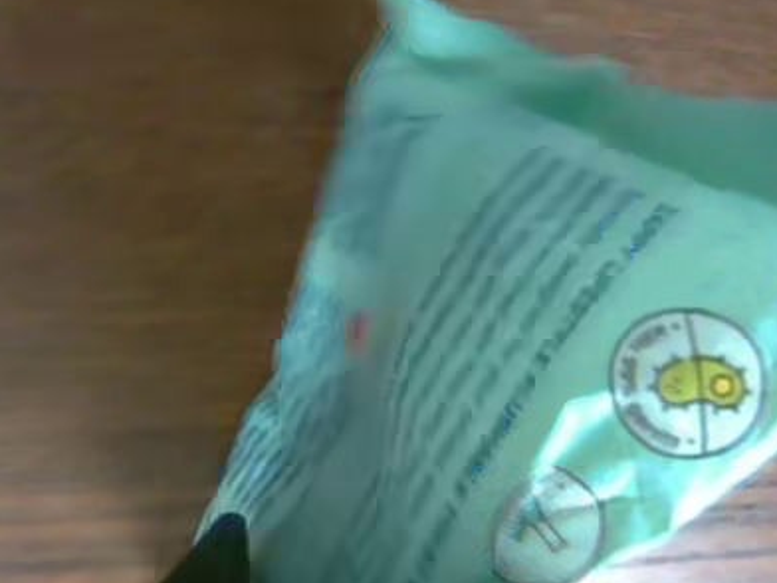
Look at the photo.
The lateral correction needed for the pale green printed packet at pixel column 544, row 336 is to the right.
